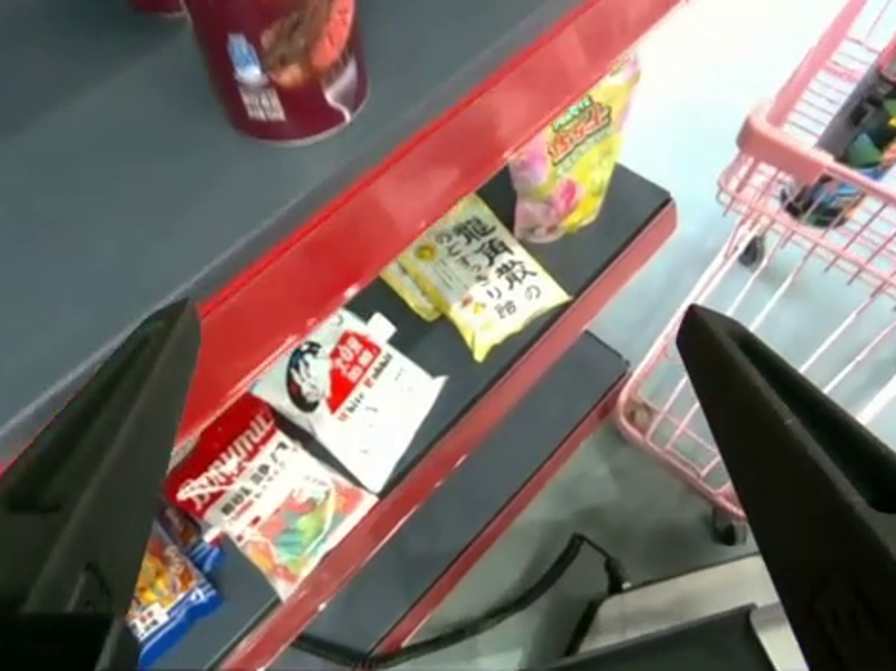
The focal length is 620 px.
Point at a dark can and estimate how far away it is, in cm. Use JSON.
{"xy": [277, 44], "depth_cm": 21.2}
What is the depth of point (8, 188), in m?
0.277
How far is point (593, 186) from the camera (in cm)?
69.9
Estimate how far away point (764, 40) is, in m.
1.478
